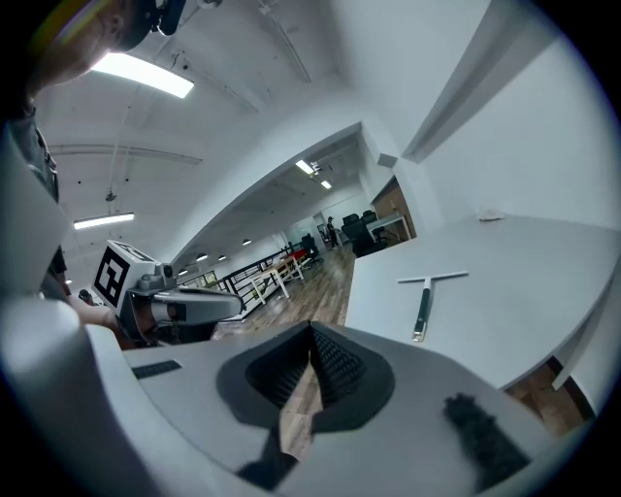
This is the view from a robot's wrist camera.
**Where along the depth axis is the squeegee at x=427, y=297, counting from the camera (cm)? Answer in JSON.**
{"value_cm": 32.6}

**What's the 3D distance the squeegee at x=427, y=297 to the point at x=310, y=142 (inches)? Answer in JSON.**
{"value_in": 82.8}

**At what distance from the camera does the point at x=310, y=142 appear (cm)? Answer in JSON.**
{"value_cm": 169.0}

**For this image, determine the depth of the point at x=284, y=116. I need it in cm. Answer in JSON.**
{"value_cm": 168.9}

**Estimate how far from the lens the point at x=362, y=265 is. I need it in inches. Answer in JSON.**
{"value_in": 35.4}

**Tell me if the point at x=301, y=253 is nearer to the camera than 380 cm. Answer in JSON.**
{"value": false}

